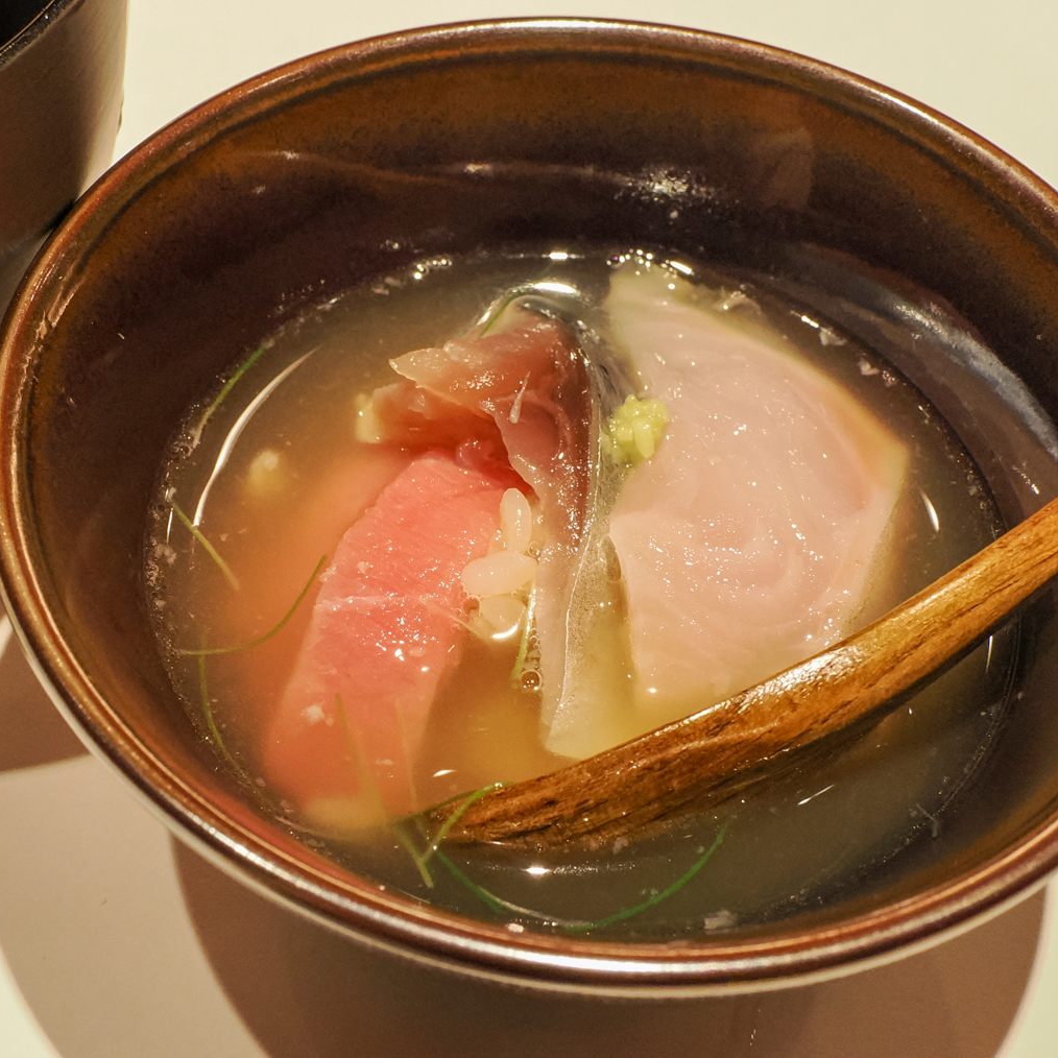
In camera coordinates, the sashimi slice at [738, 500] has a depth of 0.228 meters.
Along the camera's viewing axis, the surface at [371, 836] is 0.203 meters out.
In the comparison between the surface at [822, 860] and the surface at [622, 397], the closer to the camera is the surface at [822, 860].
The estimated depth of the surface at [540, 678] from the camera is 0.218 meters.
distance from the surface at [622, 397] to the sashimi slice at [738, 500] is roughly 0.020 meters
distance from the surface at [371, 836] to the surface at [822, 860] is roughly 0.048 meters
